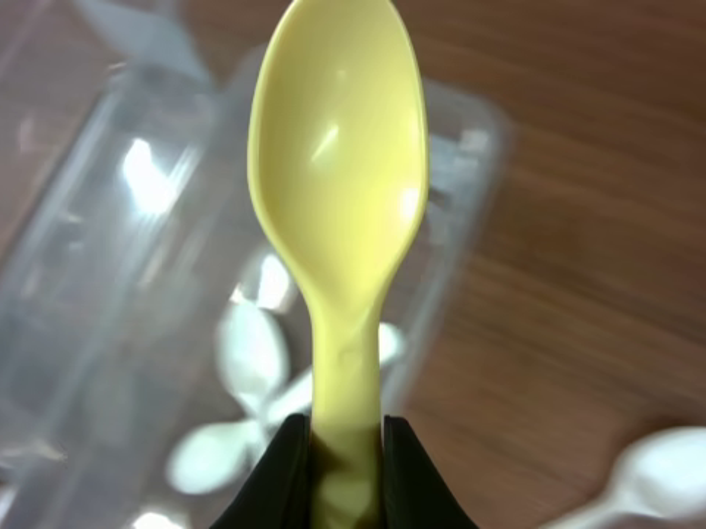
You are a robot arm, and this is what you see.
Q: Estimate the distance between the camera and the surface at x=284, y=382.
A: 28.8 cm
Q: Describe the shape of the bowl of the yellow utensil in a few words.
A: A rounded, elongated oval
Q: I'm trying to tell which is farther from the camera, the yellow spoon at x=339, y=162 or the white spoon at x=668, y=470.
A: the white spoon
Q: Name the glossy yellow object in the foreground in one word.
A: Spoon
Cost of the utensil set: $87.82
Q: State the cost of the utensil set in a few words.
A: $87.82
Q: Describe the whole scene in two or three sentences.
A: A yellow spoon is held up close to the camera between two dark gripper fingers. Behind it, out of focus, a clear plastic container with white spoons in it sits on a brown wood-look surface. Another white spoon lies outside the container at the lower right.
